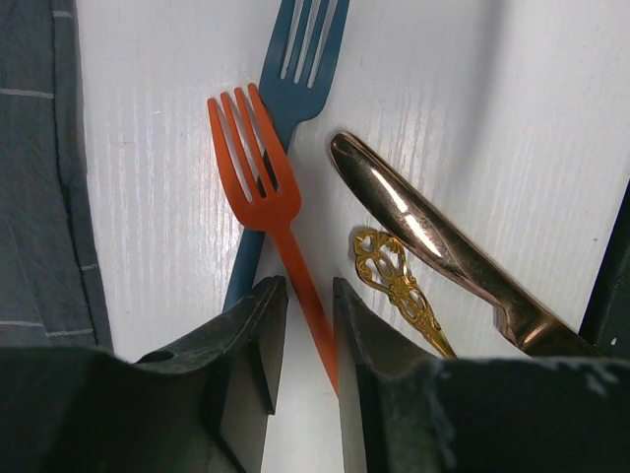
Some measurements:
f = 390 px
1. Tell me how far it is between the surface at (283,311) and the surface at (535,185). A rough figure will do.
0.10 m
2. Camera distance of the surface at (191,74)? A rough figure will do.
0.13 m
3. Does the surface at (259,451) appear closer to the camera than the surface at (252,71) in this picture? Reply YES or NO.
YES
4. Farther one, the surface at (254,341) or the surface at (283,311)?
the surface at (283,311)
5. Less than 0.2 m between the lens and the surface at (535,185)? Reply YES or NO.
YES
